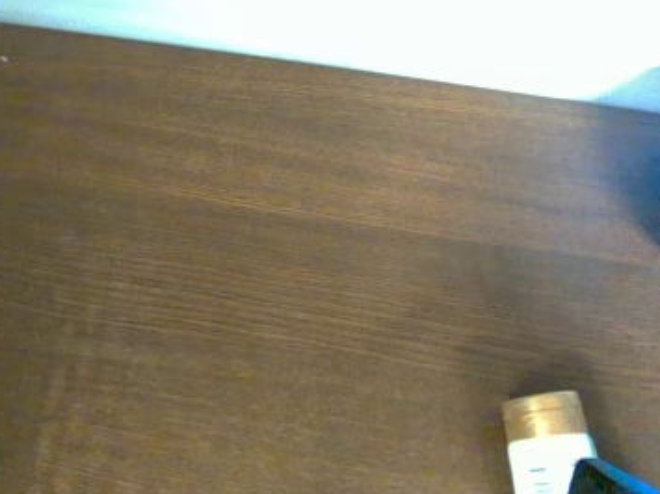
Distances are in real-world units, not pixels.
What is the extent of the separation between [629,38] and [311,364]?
0.344 metres

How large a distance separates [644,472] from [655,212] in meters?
0.206

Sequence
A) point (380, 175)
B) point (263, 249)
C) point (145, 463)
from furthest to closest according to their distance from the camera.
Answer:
point (380, 175), point (263, 249), point (145, 463)

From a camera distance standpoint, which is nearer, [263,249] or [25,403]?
[25,403]

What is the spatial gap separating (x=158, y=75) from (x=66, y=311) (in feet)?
0.714

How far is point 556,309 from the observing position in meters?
0.461

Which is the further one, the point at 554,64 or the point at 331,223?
the point at 554,64

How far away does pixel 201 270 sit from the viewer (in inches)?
17.31

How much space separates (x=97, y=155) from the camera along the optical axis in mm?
470

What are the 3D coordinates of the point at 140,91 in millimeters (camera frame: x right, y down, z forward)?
(-159, -130, 499)

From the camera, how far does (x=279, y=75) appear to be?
1.716 feet

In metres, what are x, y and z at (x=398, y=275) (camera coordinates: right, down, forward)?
(0.050, 0.022, 0.457)

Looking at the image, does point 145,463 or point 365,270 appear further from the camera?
point 365,270

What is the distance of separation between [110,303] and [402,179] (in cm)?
24.5

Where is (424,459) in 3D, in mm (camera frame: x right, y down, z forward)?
(62, 142, 402)

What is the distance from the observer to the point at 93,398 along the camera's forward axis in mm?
391

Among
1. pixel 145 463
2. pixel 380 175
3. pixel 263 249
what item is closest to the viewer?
pixel 145 463

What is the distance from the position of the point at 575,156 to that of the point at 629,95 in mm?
75

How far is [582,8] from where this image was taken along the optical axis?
466 millimetres

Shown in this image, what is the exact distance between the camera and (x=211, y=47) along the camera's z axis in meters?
0.529

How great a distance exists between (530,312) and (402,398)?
0.389 ft

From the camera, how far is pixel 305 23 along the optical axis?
50.3 centimetres

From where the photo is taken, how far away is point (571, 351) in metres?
0.448
